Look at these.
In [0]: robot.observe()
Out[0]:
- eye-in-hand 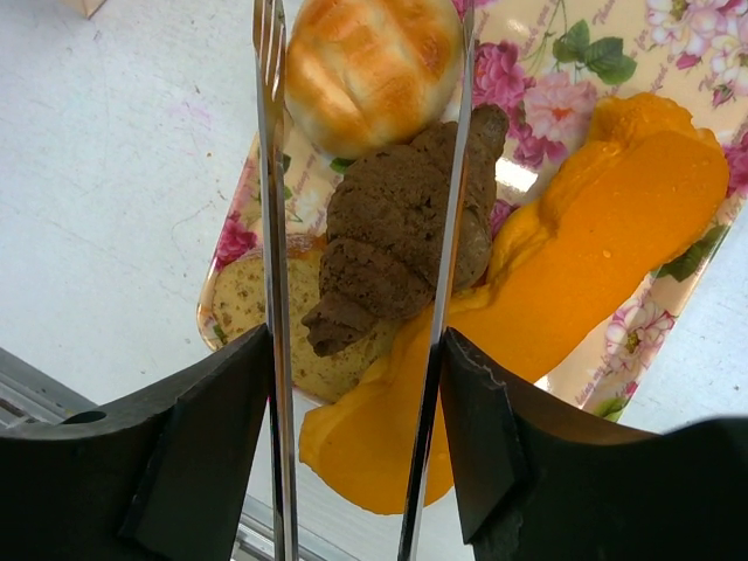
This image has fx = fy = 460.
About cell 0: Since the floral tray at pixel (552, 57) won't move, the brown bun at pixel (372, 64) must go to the right in the image to meet it.
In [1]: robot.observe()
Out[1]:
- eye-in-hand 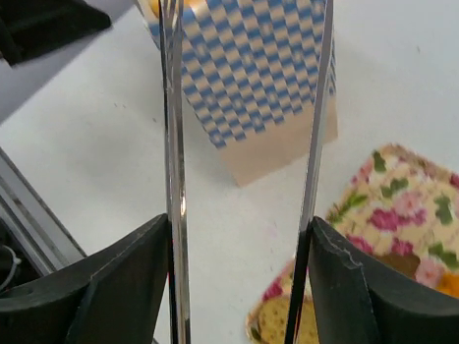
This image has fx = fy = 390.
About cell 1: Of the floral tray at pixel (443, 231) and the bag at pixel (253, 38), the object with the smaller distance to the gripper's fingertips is the bag.
